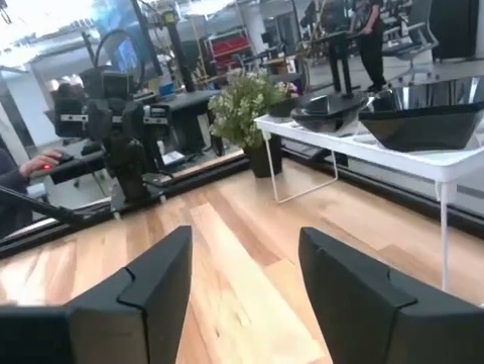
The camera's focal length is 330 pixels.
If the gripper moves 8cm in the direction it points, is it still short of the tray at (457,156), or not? yes
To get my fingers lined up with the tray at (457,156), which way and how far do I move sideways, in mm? Maybe 165mm right.
